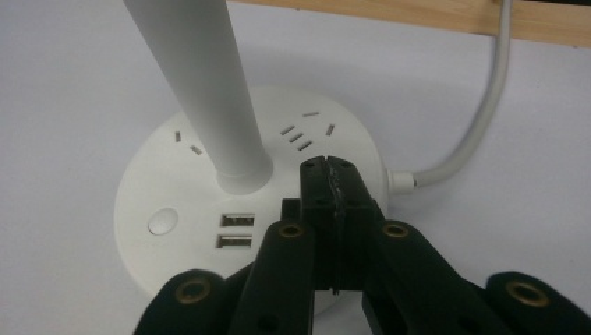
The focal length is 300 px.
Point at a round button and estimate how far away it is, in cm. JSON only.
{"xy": [163, 222], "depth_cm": 11.9}
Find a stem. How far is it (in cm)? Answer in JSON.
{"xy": [202, 84], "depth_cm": 8.3}
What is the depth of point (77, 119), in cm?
20.7
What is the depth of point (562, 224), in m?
0.133
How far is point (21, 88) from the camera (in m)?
0.235
